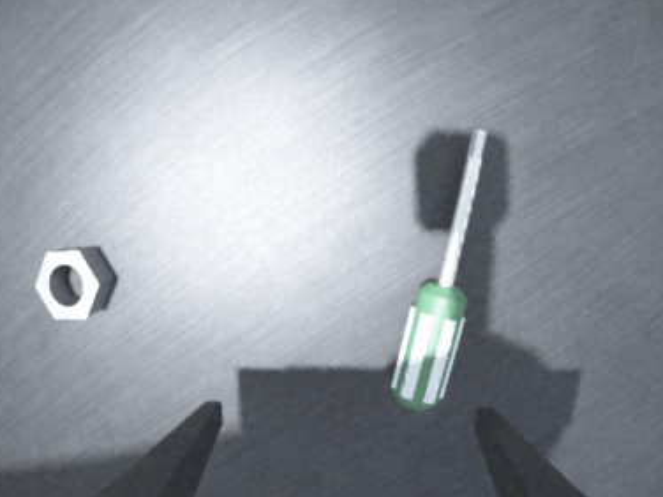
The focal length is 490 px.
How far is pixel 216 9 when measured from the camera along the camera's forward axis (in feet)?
0.540

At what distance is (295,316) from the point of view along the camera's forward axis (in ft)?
0.587

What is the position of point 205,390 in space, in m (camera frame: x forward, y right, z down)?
(0.184, -0.051, 0.055)

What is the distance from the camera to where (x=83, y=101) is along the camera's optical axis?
6.67 inches

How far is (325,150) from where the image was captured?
0.171 metres

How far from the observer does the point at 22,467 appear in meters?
0.192

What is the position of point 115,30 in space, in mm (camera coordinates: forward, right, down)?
(166, -84, -87)

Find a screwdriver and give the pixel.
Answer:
(438, 307)

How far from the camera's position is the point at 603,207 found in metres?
0.171

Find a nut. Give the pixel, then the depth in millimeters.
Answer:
(59, 282), 173 millimeters

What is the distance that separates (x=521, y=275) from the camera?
175 millimetres

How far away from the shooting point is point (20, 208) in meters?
0.175
